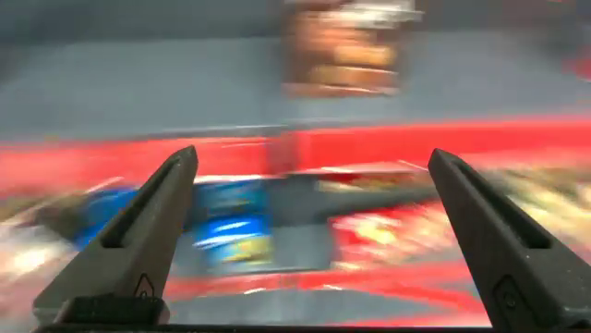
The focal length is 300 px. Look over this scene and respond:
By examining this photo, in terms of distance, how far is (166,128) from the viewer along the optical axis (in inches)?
10.72

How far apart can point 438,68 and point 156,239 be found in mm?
316

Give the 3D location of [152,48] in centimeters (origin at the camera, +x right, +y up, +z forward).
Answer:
(-15.7, 13.1, 33.5)

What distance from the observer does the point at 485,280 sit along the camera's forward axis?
88mm

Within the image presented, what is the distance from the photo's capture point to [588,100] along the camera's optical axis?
0.287 m

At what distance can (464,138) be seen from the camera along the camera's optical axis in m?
0.277

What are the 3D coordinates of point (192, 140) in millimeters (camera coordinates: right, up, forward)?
(-91, 23, 271)

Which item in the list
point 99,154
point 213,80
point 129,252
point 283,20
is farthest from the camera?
point 283,20

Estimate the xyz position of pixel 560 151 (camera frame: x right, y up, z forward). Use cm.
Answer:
(25.4, 1.4, 28.4)

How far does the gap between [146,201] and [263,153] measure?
0.631ft

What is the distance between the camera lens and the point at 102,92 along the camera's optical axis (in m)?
0.293

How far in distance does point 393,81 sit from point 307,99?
87mm

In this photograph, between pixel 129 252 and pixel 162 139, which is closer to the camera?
pixel 129 252

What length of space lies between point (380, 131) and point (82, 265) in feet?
0.797

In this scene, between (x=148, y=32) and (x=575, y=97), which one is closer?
(x=575, y=97)

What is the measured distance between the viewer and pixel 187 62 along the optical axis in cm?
32.4

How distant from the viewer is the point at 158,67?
0.318m

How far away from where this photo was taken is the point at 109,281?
0.067m

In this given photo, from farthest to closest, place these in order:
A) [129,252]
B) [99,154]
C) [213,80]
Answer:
[213,80], [99,154], [129,252]

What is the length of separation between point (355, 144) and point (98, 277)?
0.766ft

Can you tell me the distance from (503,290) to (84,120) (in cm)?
32.0

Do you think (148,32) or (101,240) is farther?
(148,32)

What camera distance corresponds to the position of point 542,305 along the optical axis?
0.219ft
